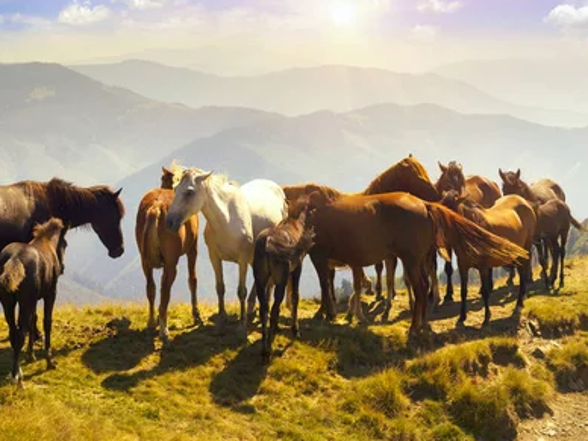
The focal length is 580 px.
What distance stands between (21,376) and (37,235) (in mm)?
2915

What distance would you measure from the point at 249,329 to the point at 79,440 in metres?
6.88

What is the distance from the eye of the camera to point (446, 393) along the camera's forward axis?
43.9 feet

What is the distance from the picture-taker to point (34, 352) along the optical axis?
1266 centimetres

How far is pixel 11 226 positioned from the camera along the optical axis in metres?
12.7

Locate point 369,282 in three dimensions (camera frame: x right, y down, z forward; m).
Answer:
(2.66, 2.22, 21.24)

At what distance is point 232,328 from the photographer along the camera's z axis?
15532 millimetres

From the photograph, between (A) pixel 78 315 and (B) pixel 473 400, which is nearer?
(B) pixel 473 400

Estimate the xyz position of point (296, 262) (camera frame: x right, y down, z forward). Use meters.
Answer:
(0.04, 1.00, 13.88)

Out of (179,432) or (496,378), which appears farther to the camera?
(496,378)

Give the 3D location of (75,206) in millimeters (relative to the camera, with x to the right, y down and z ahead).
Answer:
(-5629, -341, 14436)

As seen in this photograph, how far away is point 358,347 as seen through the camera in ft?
48.1

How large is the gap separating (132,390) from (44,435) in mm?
2964

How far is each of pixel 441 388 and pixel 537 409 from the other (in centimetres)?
233

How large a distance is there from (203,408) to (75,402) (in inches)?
96.2

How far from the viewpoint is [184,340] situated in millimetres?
14373

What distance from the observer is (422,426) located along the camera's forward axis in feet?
40.5

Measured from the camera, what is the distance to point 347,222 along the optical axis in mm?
15645

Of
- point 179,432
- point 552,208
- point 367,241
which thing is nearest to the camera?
point 179,432

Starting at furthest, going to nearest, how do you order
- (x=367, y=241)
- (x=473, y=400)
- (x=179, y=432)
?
(x=367, y=241) → (x=473, y=400) → (x=179, y=432)

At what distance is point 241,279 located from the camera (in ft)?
48.5

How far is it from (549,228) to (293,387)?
48.9 feet

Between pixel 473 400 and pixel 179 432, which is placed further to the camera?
pixel 473 400
